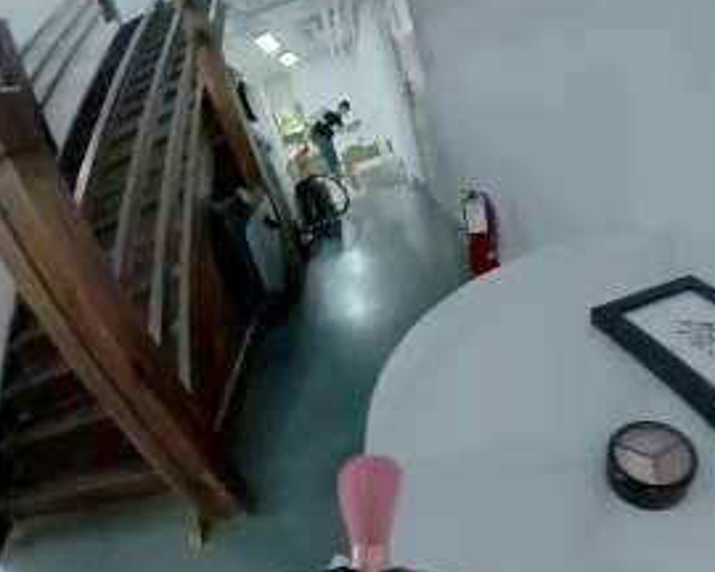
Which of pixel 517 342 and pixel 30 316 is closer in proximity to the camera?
pixel 517 342

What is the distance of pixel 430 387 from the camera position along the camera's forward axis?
0.988ft

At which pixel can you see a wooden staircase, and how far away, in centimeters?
(96, 292), 81.6 centimeters

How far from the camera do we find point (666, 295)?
0.29m

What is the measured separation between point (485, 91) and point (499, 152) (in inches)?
10.00

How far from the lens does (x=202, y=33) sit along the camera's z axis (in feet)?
7.74

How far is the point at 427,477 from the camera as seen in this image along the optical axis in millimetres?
225

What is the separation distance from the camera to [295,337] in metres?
2.05

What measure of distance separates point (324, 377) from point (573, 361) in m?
1.47

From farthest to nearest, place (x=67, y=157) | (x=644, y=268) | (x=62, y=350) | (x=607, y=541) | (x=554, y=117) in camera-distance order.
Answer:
(x=67, y=157), (x=554, y=117), (x=62, y=350), (x=644, y=268), (x=607, y=541)

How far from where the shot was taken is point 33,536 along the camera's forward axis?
1206mm

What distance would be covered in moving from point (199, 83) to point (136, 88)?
0.87 meters

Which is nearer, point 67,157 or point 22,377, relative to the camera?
point 22,377

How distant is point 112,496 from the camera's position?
48.21 inches

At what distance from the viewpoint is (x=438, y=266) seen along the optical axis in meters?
2.38

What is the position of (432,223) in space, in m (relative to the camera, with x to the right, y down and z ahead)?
(0.571, -0.484, 3.072)

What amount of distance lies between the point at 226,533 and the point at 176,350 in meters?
0.69

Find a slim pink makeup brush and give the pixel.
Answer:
(366, 507)

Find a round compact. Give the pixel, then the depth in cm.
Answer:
(650, 462), 16.6 cm

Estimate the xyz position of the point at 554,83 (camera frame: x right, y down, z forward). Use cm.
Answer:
(52.3, -57.2, 100.9)
